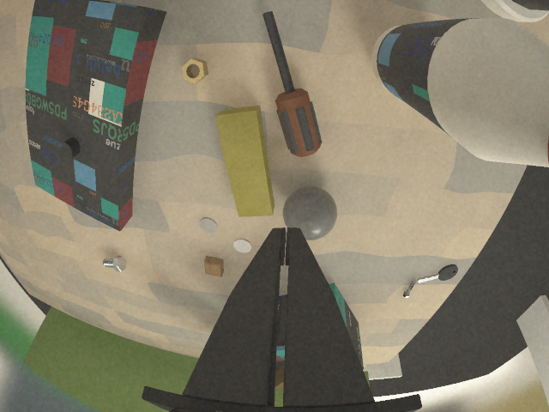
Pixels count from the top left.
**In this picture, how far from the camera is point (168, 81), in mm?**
170mm

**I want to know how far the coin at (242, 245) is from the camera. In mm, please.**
257mm

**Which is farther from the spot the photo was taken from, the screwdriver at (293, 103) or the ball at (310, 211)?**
The ball

